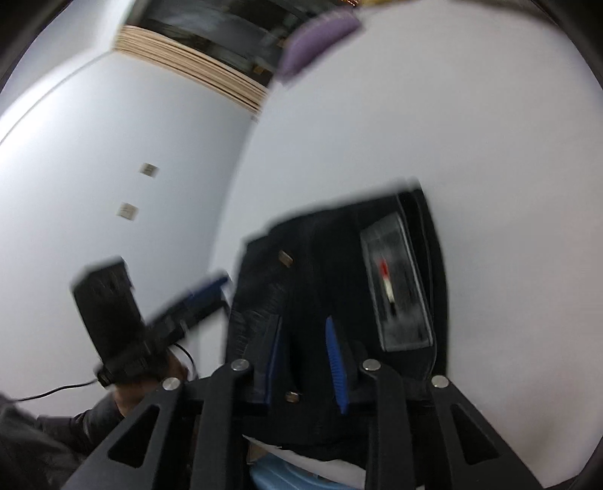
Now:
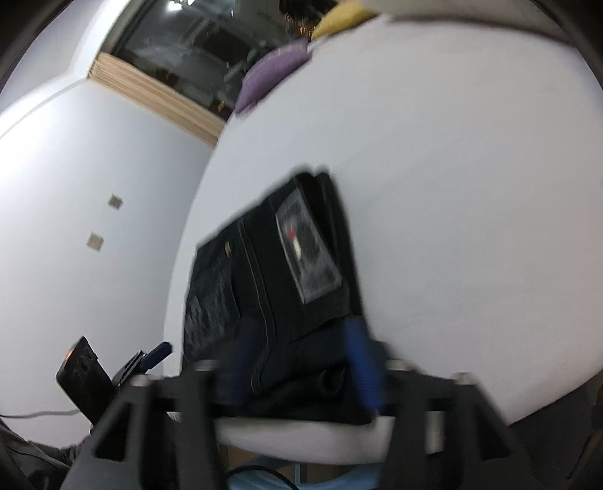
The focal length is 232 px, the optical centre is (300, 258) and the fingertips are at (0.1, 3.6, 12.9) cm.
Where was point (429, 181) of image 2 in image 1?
[552, 237]
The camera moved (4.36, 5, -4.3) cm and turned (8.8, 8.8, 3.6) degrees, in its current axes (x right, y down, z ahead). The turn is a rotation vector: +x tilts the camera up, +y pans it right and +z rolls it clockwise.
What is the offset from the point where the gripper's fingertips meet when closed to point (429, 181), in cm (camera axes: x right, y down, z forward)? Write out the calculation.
In image 1: (552, 237)
Lens distortion: large, but it mostly cancels out here
Without the rotation = (552, 237) rotated by (-8.8, -8.8, -3.6) degrees = (483, 261)
Parallax in y = 261 - 181 = 80 px
Pixels from centre = 261 - 258 = 3 px
Depth = (focal length · move down - pixels from centre · move ahead) / parallax = (232 · 5 - 3 · (-4.3)) / 80 = (1160 - (-12.9)) / 80 = 1172.9 / 80 = 14.7 cm
Right of the camera ≈ 9.7 cm
Down from the camera ≈ -5.7 cm
From the fingertips = (right, down, depth) - fingertips = (9.7, -5.7, 14.7) - (0.1, 3.6, 12.9) = (9.6, -9.3, 1.8) cm
Would the fingertips close on that exact spot? no
